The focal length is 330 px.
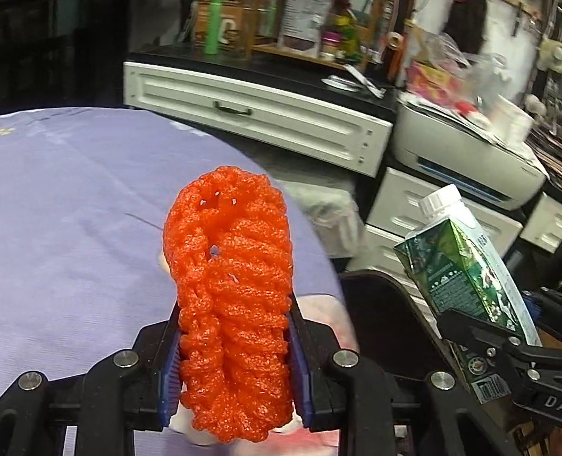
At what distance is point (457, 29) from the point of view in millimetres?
776

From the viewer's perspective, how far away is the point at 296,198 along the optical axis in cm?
85.5

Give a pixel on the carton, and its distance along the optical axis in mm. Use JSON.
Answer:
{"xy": [471, 284], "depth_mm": 156}

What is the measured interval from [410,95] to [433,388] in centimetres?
76.6

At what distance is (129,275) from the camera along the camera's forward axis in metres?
0.240

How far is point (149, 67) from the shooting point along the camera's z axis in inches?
31.80

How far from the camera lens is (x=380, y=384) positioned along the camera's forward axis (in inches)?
2.76

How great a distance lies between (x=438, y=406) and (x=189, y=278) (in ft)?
0.248

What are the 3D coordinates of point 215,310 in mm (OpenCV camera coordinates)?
(-18, 24, 89)

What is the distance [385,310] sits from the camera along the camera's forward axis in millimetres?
562

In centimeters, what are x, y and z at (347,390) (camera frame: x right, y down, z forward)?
(1.7, 4.0, 7.2)

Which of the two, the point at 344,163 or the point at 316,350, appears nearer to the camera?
the point at 316,350

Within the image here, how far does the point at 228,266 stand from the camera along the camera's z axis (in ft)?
0.304

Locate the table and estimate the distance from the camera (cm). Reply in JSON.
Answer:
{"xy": [24, 263], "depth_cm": 21.6}

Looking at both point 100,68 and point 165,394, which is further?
point 100,68

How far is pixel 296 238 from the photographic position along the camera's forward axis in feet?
1.047

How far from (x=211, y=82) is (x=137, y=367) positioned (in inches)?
33.00

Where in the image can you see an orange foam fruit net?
(232, 305)

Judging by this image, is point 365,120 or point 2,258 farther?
point 365,120

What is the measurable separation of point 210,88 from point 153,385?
2.772ft
